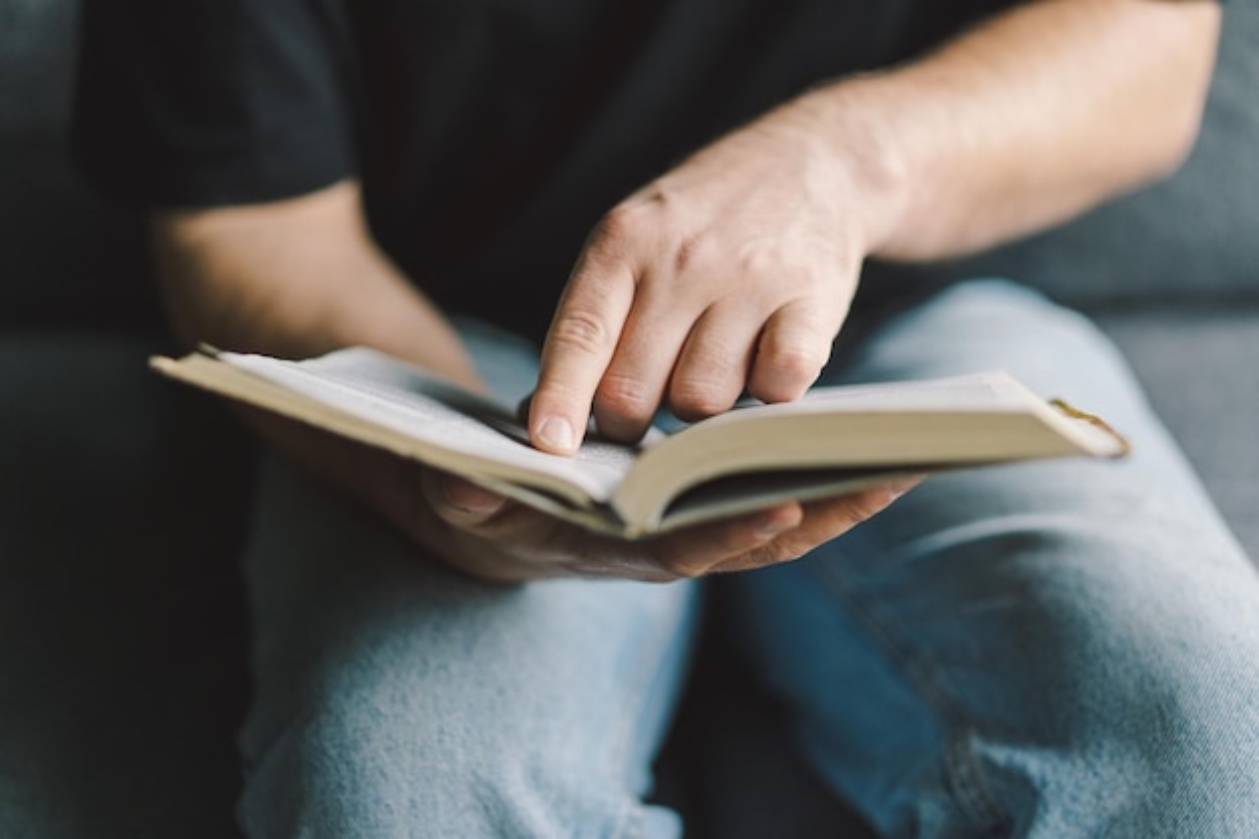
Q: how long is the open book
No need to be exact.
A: about 270 millimetres
